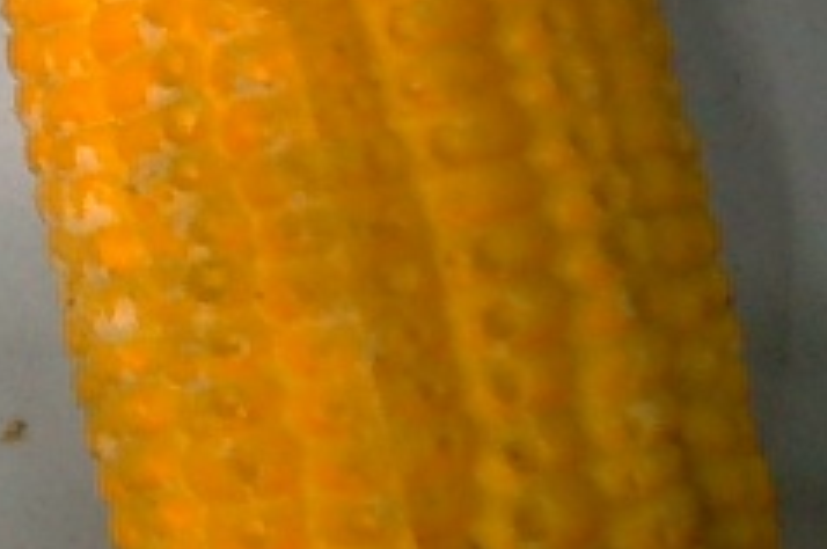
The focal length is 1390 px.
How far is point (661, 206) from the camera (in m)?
0.090
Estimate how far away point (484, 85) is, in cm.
8.4
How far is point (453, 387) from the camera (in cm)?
8.3
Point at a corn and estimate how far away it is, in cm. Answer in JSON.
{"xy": [397, 310], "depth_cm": 8.3}
